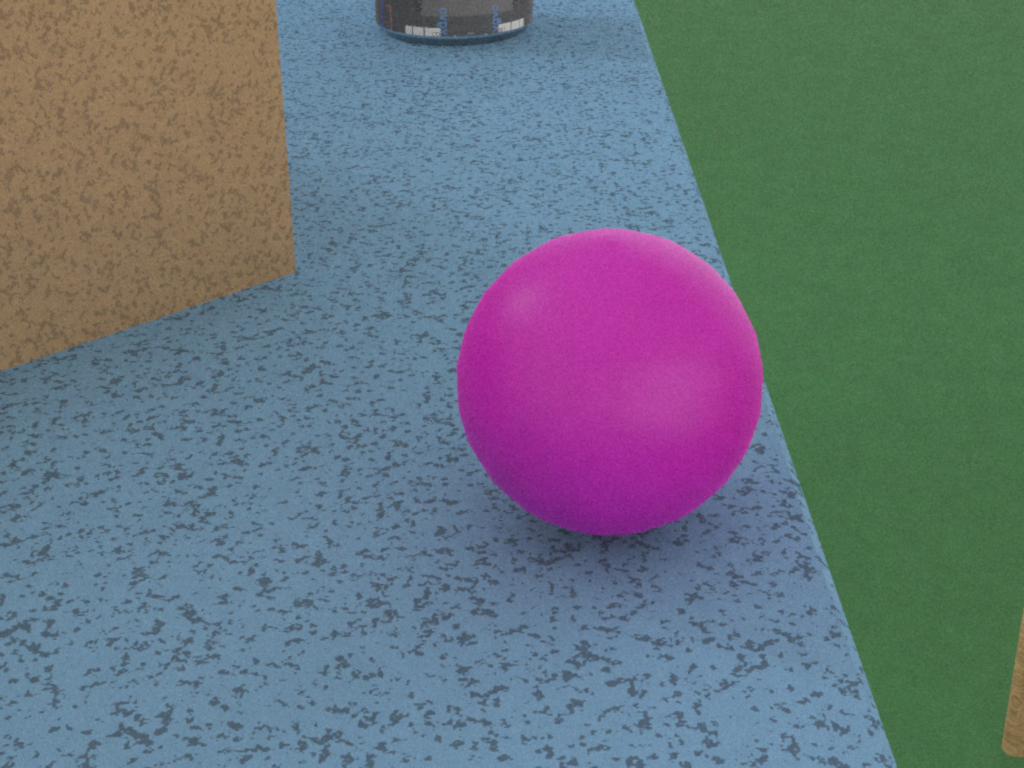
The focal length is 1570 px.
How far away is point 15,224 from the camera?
1.167 feet

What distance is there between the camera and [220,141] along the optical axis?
0.39 m

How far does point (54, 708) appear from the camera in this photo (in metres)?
0.25

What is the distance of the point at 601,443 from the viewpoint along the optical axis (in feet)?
0.87

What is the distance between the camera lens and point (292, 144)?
52.1 cm

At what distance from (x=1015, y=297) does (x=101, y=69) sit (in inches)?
100.51

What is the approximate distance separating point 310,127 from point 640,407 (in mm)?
303

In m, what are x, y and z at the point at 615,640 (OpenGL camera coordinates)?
(0.018, -0.044, -0.267)

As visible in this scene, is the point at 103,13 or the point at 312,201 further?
the point at 312,201

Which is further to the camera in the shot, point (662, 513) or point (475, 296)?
point (475, 296)

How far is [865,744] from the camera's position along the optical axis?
0.24 meters

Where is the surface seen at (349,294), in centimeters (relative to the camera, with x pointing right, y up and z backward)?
(-4.2, 2.3, -40.4)

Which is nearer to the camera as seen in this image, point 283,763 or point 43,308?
point 283,763

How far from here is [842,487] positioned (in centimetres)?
213.4

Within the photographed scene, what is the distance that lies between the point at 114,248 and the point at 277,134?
53 millimetres

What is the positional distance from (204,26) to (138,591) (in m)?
0.15

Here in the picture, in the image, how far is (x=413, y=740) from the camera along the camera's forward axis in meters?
0.24
